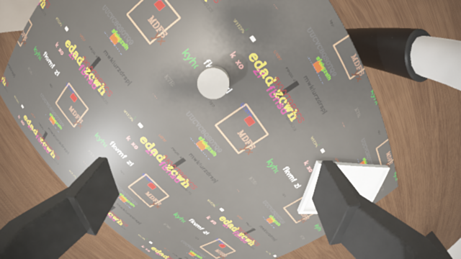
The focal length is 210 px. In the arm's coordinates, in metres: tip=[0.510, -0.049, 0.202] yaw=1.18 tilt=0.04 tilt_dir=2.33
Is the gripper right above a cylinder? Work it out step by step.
Cylinder: pixel (213, 82)
Spot straight below the gripper: (221, 95)
Gap right in the picture ~ -0.010 m
Gap up in the picture ~ 0.016 m
Picture right, in the arm's axes = (cos(yaw), sin(yaw)) = (cos(1.18), sin(1.18)) = (0.381, 0.925)
Picture up, in the arm's axes = (-sin(yaw), cos(yaw)) = (-0.925, 0.381)
Move = gap right * picture right + gap up * picture up = -0.010 * (0.381, 0.925) + 0.016 * (-0.925, 0.381) = (-0.019, -0.003) m
Goal = tip + move = (0.510, -0.049) + (-0.019, -0.003) = (0.491, -0.052) m
Distance to move = sqrt((-0.019)**2 + (-0.003)**2) = 0.019 m
Lined up (within 0.02 m)? 0.019 < 0.02, so yes
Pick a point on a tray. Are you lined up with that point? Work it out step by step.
Tray: pixel (356, 173)
Spot straight below the gripper: (221, 95)
Gap right in the picture ~ 0.239 m
Gap up in the picture ~ -0.141 m
Picture right, in the arm's axes = (cos(yaw), sin(yaw)) = (cos(1.18), sin(1.18)) = (0.381, 0.925)
Picture up, in the arm's axes = (-sin(yaw), cos(yaw)) = (-0.925, 0.381)
Move = gap right * picture right + gap up * picture up = 0.239 * (0.381, 0.925) + (-0.141) * (-0.925, 0.381) = (0.221, 0.167) m
Goal = tip + move = (0.510, -0.049) + (0.221, 0.167) = (0.731, 0.118) m
Distance to move = sqrt(0.221**2 + 0.167**2) = 0.277 m
Lined up (within 0.02 m)? 0.277 >= 0.02, so no
